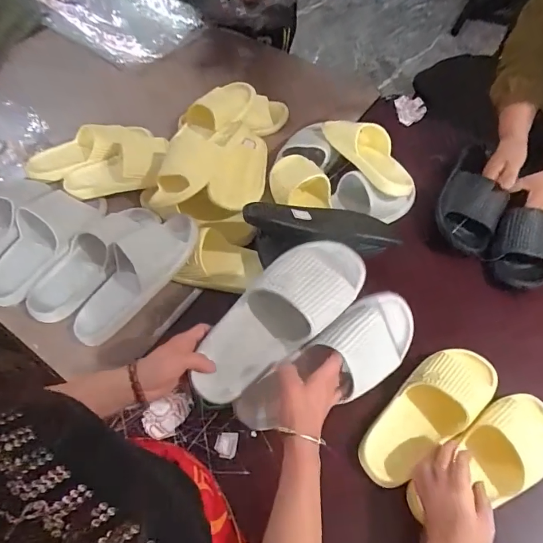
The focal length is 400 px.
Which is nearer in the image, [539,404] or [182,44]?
[539,404]

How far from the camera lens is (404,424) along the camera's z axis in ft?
1.92

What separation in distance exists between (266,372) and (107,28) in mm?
1206

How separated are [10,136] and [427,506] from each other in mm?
1158

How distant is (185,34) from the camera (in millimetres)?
1221

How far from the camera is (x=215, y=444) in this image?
596 mm

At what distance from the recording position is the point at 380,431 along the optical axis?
581 mm

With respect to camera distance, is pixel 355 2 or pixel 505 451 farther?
pixel 355 2

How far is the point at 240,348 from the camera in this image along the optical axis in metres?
0.51

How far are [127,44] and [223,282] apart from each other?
815 mm

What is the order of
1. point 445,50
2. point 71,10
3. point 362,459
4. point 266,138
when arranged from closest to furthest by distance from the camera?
1. point 362,459
2. point 266,138
3. point 71,10
4. point 445,50

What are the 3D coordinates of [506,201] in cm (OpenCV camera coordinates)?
(41.4, -12.4, 71.3)

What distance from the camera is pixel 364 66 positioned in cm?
203.7

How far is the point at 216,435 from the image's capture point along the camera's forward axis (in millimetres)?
602

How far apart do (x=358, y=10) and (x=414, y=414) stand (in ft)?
8.18

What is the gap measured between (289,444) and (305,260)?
0.22 m

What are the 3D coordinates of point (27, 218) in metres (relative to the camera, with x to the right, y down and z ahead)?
(-0.466, -0.101, 0.774)

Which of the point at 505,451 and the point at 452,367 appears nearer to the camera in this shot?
the point at 505,451

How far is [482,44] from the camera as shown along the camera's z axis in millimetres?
2292

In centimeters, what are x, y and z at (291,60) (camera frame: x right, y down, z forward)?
(7.5, -77.7, 149.0)

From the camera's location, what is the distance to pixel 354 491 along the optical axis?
559mm

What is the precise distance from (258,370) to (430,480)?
9.89 inches

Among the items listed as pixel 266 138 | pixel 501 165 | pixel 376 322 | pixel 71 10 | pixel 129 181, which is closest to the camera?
pixel 376 322
